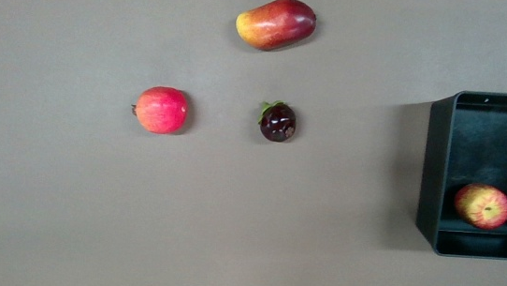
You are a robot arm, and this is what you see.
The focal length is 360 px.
A person stands across from the camera looking straight at it. To that person, is the pink-red round fruit located at [159, 110] on the left or right side of the apple located at [480, 203]?
Answer:
Right
If the robot visits the pink-red round fruit located at [159, 110] first and then the dark purple fruit located at [278, 118], which way does it travel between them, right or left?
Answer:
Right
Scanning the image from left to right, is the apple located at [480, 203] passed before the dark purple fruit located at [278, 118]?
Answer:
No
